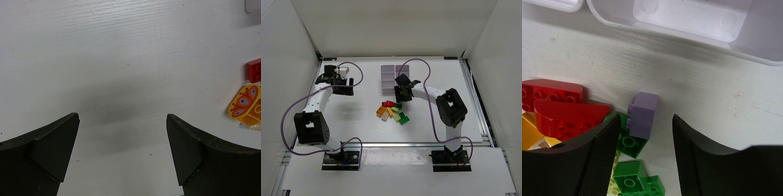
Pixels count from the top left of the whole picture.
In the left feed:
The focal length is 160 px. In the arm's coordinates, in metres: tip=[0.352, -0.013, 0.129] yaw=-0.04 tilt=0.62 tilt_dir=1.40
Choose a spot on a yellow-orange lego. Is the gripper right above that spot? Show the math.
Yellow-orange lego: at (246, 104)
Going straight down, the gripper lands at: (118, 90)
Error right in the image ≈ 0.204 m
Error up in the image ≈ -0.020 m
Image right, in the arm's axes = (cos(yaw), sin(yaw)) = (cos(-0.04), sin(-0.04)) = (0.999, -0.040)
Image up, in the arm's axes = (-sin(yaw), cos(yaw)) = (0.040, 0.999)
Move = error right * image right + error up * image up = 0.204 * (0.999, -0.040) + (-0.020) * (0.040, 0.999) = (0.203, -0.028) m
New position = tip + move = (0.352, -0.013) + (0.203, -0.028) = (0.555, -0.041) m
Length of the move = sqrt(0.203^2 + (-0.028)^2) = 0.205 m
Lined up (within 0.02 m)? 0.205 >= 0.02, so no
